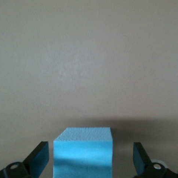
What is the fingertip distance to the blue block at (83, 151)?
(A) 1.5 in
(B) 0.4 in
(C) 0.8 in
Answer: A
